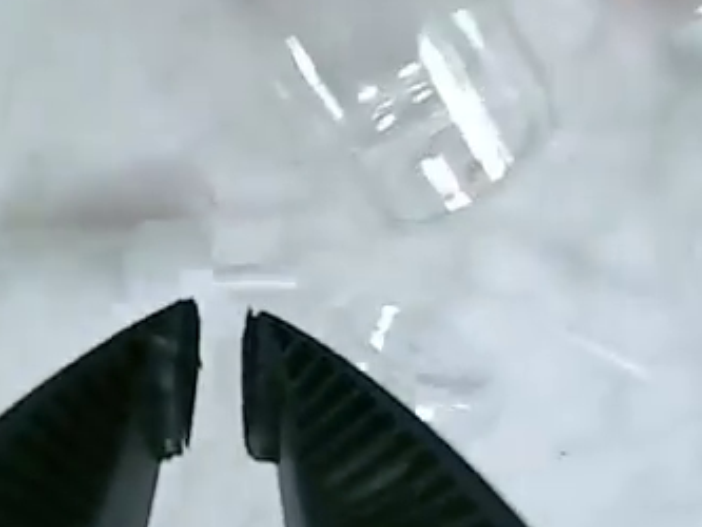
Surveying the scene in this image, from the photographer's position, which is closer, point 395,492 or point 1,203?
point 395,492

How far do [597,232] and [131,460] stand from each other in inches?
5.27

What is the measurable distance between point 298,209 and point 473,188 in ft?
0.125

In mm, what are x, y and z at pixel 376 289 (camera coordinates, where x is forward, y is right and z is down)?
(210, 5, 6)

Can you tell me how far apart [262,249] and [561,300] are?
0.225ft

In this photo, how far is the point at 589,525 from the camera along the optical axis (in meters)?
0.243

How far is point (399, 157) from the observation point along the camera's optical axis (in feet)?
0.661

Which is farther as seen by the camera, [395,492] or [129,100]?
[129,100]

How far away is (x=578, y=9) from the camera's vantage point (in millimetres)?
192

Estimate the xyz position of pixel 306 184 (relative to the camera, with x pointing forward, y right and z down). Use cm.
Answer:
(19.9, -0.9, -1.7)

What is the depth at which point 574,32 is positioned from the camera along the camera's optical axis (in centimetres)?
19.4

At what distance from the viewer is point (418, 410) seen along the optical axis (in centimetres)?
22.1

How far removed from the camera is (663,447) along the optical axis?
23.7 centimetres

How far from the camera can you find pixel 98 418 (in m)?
0.108

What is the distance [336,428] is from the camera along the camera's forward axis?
111 mm

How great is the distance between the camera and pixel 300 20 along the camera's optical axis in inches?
7.36

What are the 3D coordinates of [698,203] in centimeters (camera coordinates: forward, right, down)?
(21.3, 7.5, -1.3)

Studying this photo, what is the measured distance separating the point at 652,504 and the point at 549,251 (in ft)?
0.246

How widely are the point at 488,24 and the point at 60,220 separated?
0.096 metres

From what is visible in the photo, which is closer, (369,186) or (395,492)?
(395,492)

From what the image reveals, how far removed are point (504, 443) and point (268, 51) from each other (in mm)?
108
